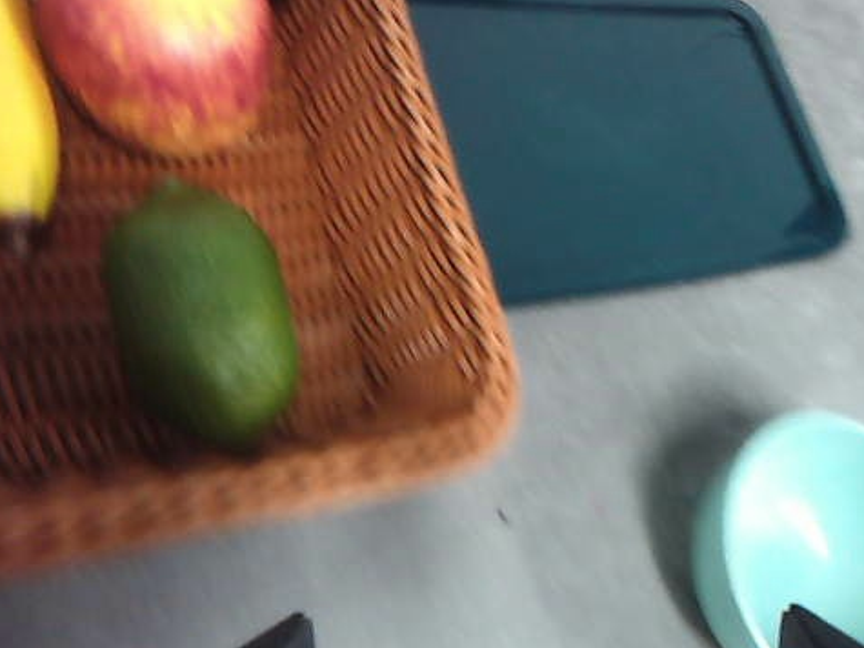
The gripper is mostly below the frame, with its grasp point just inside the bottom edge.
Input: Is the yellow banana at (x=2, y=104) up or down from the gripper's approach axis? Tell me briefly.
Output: Shift up.
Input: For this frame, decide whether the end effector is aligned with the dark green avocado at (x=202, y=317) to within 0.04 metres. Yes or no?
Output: No
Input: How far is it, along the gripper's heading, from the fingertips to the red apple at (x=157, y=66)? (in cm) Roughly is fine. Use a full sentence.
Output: The approach depth from the fingertips to the red apple at (x=157, y=66) is about 17 centimetres.
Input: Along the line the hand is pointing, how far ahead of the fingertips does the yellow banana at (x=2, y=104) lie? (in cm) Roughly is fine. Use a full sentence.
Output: The forward distance from the fingertips along the tool axis to the yellow banana at (x=2, y=104) is 16 centimetres.
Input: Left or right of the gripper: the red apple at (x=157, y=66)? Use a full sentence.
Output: The lateral correction needed for the red apple at (x=157, y=66) is to the left.
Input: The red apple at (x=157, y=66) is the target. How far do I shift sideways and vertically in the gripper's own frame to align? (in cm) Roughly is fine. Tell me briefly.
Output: It's 12 centimetres to the left and 9 centimetres up.
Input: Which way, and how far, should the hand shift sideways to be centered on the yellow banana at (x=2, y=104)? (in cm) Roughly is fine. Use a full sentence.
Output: The TCP must translate sideways to align with the yellow banana at (x=2, y=104), by 16 centimetres to the left.
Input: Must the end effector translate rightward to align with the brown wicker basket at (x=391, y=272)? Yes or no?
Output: No
